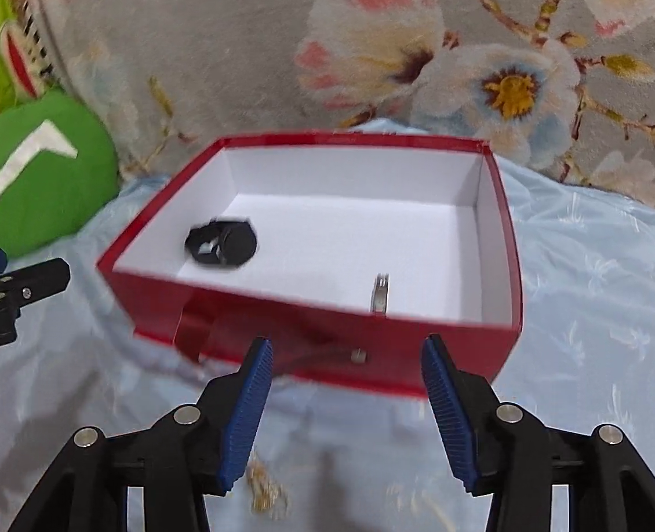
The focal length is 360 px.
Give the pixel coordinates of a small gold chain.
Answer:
[266,491]

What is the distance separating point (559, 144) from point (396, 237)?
0.852 ft

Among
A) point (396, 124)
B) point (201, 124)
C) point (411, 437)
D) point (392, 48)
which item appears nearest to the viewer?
point (411, 437)

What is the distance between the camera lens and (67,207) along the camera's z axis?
0.487m

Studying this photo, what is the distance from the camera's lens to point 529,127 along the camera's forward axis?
0.368 m

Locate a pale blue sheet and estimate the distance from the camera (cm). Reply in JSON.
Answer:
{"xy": [635, 331], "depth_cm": 25.7}

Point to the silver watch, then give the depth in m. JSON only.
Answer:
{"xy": [379, 293], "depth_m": 0.318}

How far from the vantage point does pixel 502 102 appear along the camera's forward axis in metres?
0.353

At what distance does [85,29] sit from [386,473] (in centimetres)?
67.3

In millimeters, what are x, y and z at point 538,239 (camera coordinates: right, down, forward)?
(231, -29, 347)

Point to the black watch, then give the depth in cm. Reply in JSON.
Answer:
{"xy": [224, 244], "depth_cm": 34.6}

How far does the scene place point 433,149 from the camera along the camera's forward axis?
1.186 feet

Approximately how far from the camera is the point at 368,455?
216 millimetres

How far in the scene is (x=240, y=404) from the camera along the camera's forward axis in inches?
3.26

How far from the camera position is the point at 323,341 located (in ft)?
0.747

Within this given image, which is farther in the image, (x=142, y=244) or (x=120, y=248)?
(x=142, y=244)

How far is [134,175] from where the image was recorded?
1.909 ft

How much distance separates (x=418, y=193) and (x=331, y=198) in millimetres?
106

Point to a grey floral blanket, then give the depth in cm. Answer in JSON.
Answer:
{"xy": [286, 12], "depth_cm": 33.3}

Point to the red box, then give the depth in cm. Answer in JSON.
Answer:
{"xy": [321, 337], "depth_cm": 22.6}

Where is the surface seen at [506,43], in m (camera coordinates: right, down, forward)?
(0.192, -0.242, 0.300)

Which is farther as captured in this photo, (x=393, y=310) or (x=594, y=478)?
(x=393, y=310)

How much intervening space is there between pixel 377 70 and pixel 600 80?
27.5cm
